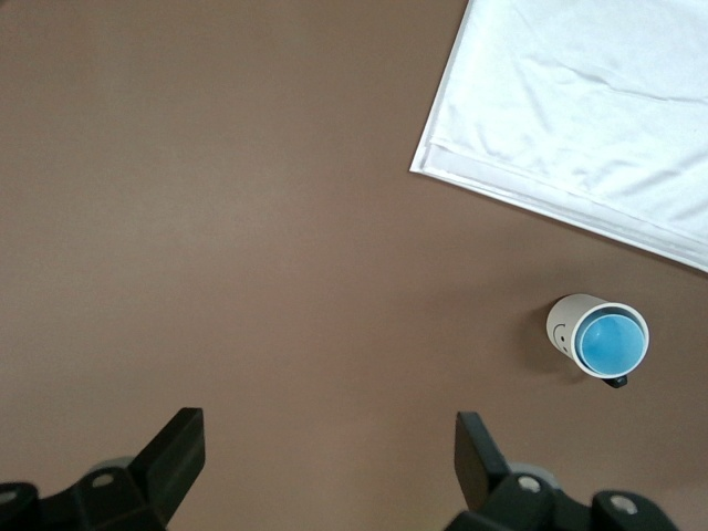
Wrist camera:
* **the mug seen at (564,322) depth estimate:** 55.4 cm.
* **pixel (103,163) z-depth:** 58.6 cm.
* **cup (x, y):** (612,342)
